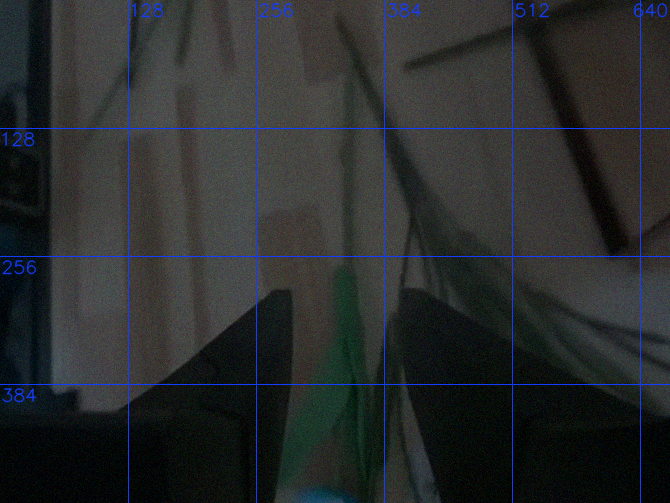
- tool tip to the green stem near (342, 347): 160 mm
